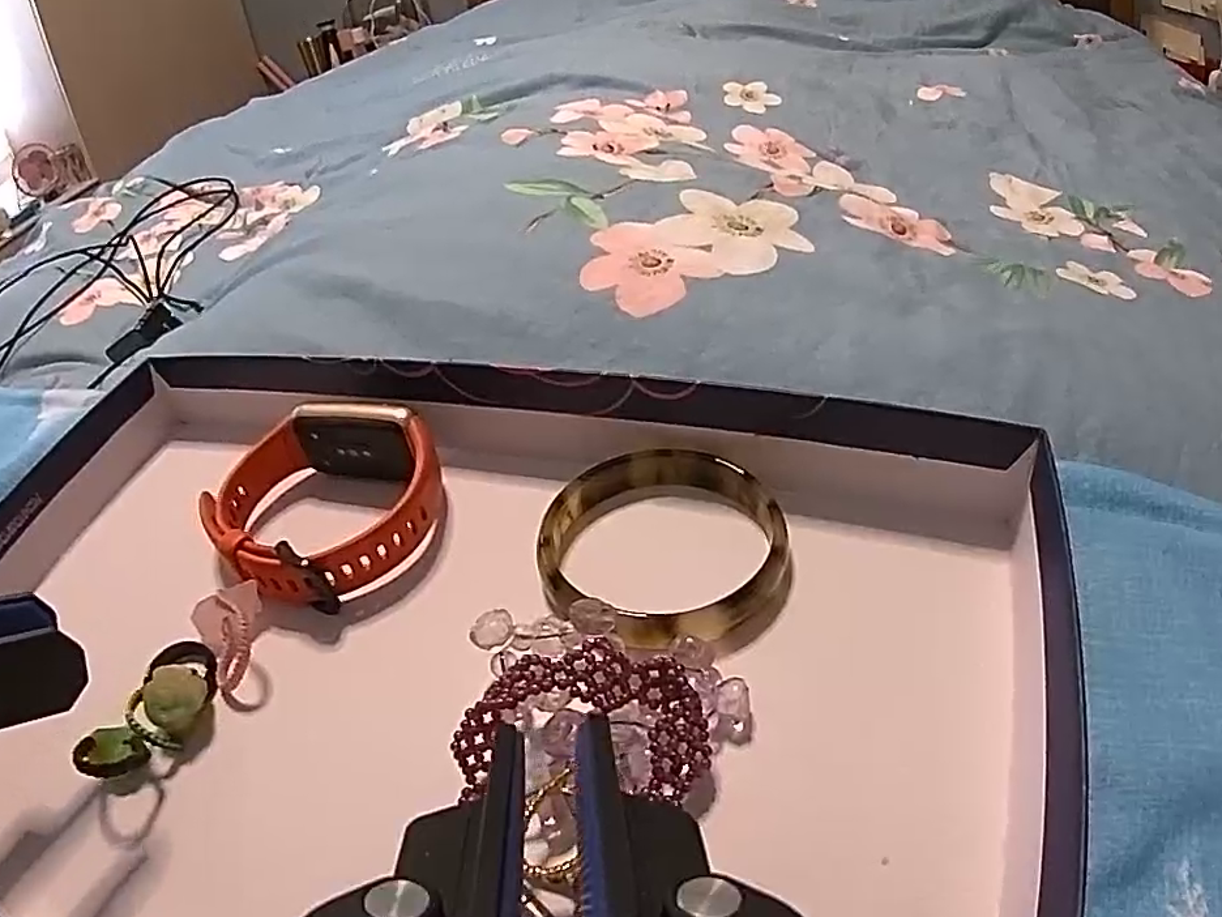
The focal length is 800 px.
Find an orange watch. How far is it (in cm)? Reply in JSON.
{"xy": [340, 439], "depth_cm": 23.2}
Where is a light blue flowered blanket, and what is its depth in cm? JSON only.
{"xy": [862, 167], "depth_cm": 59.4}
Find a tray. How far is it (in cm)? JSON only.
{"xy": [905, 792], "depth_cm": 14.5}
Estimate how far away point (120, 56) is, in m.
1.884
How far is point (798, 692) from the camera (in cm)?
16.6
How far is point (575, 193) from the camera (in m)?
0.482
